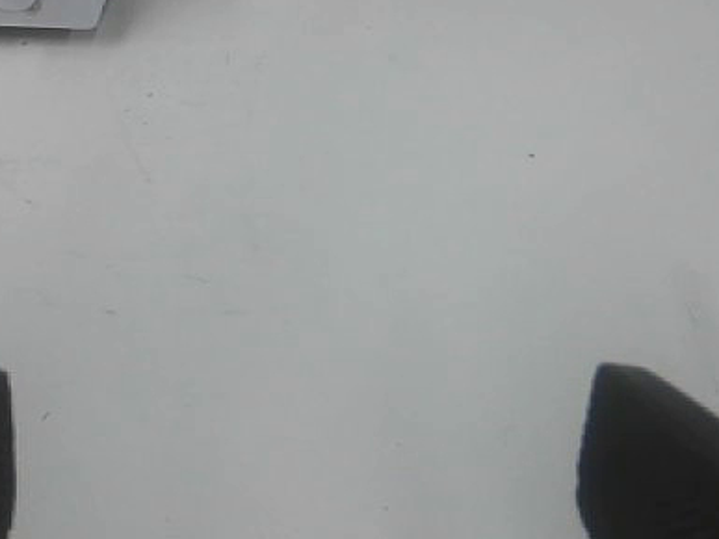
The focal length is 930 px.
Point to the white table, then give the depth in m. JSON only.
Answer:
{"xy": [413, 153], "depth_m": 0.487}

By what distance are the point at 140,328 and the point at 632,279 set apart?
22.8 cm

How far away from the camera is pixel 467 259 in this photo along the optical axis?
1.463 feet

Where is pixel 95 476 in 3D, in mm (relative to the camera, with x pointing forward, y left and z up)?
(370, 104, -82)

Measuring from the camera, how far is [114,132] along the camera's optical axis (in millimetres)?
483

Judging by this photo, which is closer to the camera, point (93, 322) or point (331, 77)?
point (93, 322)

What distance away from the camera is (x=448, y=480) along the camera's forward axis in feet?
1.242

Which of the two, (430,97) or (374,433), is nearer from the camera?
(374,433)

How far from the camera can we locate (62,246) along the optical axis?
0.436 metres

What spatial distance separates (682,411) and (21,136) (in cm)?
43.7

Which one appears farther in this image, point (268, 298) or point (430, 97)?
point (430, 97)

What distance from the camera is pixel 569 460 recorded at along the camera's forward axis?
0.388 metres

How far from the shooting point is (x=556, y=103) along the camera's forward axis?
1.699 feet

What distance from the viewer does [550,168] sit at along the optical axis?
48.7 centimetres

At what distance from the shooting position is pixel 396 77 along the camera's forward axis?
20.56 inches

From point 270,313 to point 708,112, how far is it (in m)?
0.273

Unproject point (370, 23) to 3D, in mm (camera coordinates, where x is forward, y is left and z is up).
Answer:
(551, -7, 148)

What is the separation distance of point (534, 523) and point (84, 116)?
304 mm
